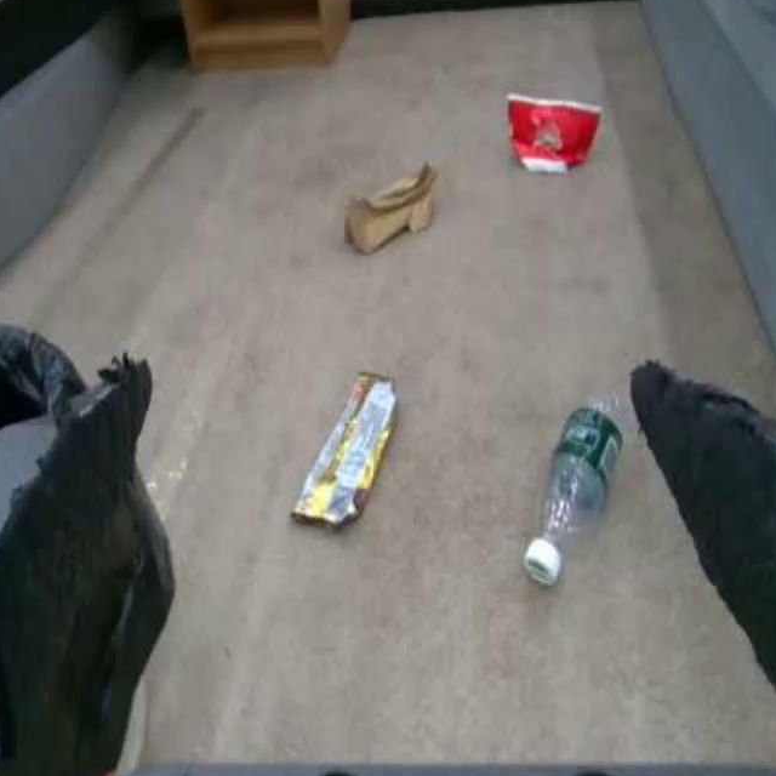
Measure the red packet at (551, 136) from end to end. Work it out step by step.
Real size ≈ 14.1 cm
Edge pixels: (511, 131), (591, 141)
Size in the image = √((591 - 511)² + (141 - 131)²) = 81 px
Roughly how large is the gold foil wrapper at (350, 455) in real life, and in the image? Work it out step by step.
Real size ≈ 18.3 cm
Edge pixels: (322, 522), (384, 378)
Size in the image = √((384 - 322)² + (522 - 378)²) = 157 px
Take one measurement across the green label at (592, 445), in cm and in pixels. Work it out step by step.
Real size ≈ 5.6 cm
Edge pixels: (562, 434), (617, 454)
Size in the image = √((617 - 562)² + (454 - 434)²) = 59 px
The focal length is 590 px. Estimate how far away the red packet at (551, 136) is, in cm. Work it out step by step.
Distance from the camera = focal length · real size / size in the image = 590 · 14.1 / 81 = 102.7 cm
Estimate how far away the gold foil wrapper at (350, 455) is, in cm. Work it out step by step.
Distance from the camera = focal length · real size / size in the image = 590 · 18.3 / 157 = 68.8 cm
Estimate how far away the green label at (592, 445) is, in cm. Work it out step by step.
Distance from the camera = focal length · real size / size in the image = 590 · 5.6 / 59 = 56.0 cm
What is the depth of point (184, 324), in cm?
91.2
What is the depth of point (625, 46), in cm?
141.0
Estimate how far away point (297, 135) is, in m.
1.315
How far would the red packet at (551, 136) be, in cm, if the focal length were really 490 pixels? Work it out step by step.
Distance from the camera = focal length · real size / size in the image = 490 · 14.1 / 81 = 85.3 cm
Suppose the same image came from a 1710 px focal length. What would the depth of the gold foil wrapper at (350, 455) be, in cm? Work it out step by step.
Distance from the camera = focal length · real size / size in the image = 1710 · 18.3 / 157 = 199.3 cm
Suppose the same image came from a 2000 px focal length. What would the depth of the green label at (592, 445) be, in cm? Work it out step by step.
Distance from the camera = focal length · real size / size in the image = 2000 · 5.6 / 59 = 189.8 cm
